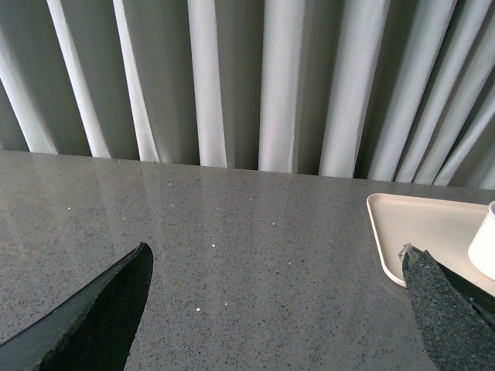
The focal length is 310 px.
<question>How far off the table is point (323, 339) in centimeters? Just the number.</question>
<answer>0.0</answer>
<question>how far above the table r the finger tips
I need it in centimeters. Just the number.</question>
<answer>24.1</answer>
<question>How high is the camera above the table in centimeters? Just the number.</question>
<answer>31.1</answer>
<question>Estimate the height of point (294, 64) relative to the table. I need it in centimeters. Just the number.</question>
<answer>22.6</answer>
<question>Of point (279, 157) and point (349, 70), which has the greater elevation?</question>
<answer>point (349, 70)</answer>
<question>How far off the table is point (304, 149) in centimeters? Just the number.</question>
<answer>5.2</answer>
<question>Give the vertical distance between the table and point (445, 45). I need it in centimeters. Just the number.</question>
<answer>26.3</answer>
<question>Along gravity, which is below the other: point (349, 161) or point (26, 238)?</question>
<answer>point (26, 238)</answer>
